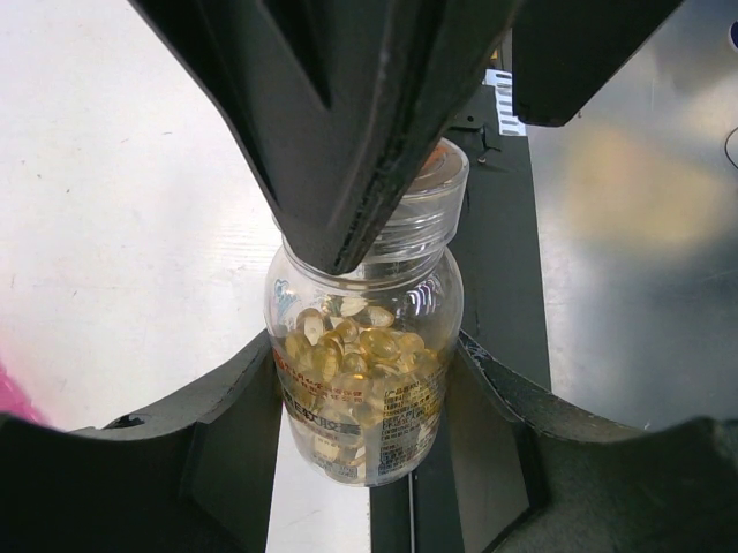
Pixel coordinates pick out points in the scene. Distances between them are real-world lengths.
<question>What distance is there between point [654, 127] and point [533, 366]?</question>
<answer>approximately 31 centimetres</answer>
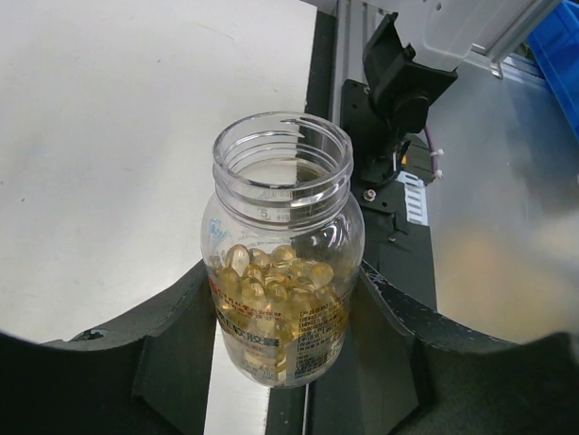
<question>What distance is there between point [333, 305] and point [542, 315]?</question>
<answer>approximately 43 centimetres</answer>
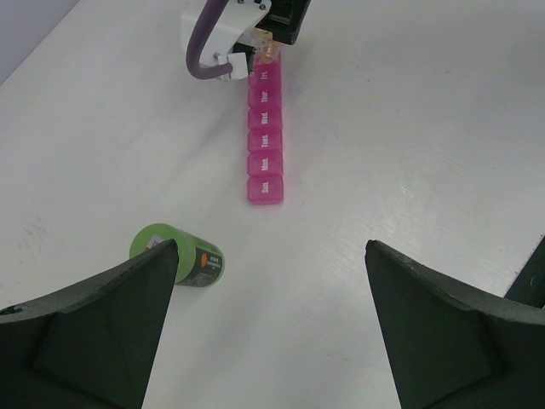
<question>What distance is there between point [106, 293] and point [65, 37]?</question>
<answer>approximately 57 centimetres</answer>
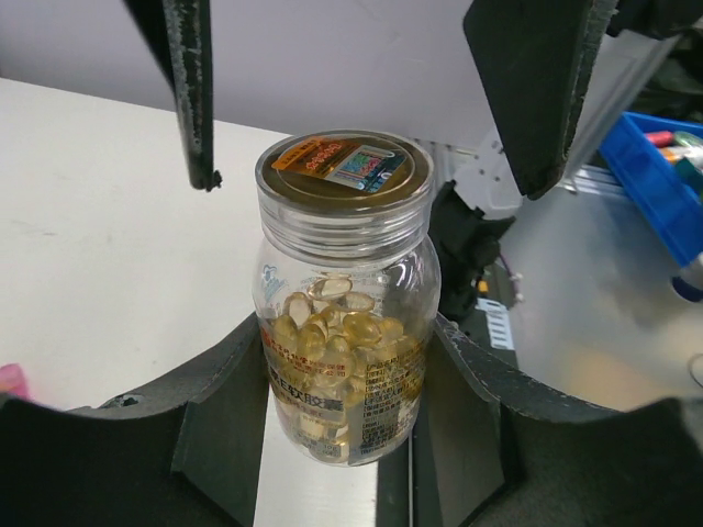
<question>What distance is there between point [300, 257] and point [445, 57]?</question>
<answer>approximately 67 centimetres</answer>
